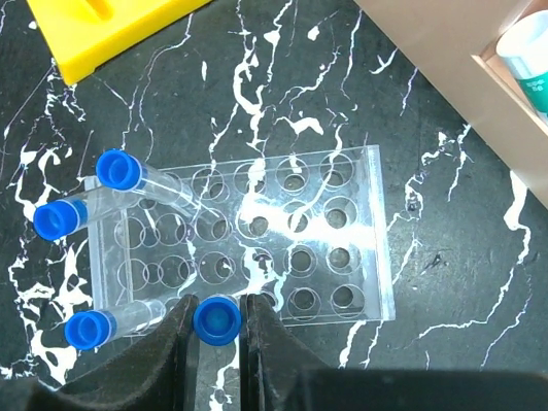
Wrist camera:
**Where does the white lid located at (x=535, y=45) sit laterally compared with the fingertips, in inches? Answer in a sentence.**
The horizontal offset in the image from the tool tip to the white lid located at (x=535, y=45) is 4.3 in to the right.

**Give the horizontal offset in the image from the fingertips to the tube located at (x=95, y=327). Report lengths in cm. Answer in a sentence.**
Centering the tool tip on the tube located at (x=95, y=327) calls for a sideways translation of 4.4 cm to the left.

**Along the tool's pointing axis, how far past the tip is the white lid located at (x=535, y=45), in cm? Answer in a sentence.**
The forward distance from the fingertips along the gripper's pointing direction to the white lid located at (x=535, y=45) is 6.7 cm.

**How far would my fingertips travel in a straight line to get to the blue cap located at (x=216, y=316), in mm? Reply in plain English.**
Straight-line range from the fingertips to the blue cap located at (x=216, y=316): 16 mm.

